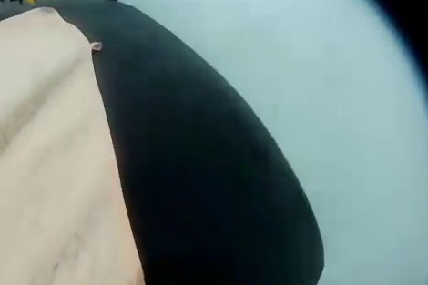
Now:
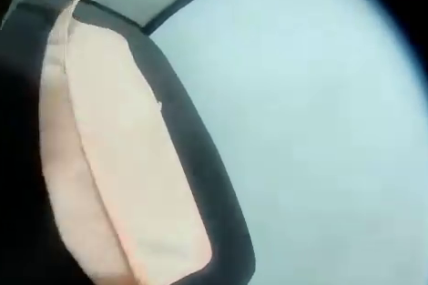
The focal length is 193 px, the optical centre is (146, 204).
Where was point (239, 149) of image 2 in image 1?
[260, 75]
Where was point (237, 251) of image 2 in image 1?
[291, 245]
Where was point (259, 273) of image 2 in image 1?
[330, 265]
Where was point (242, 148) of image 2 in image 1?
[265, 72]
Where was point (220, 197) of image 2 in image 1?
[246, 150]
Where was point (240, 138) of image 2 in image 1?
[257, 59]
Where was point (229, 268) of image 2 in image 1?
out of view
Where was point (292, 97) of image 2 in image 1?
out of view
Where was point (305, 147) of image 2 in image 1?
out of view
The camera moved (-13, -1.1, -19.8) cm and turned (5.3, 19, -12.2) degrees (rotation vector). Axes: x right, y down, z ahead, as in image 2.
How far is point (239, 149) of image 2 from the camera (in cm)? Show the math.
Same point in image 1: (260, 75)
Lens distortion: too large to triangulate
Depth by eye: about 57.1 cm
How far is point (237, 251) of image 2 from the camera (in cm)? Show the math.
Same point in image 1: (291, 245)
Lens distortion: too large to triangulate
Depth by eye: about 45.2 cm
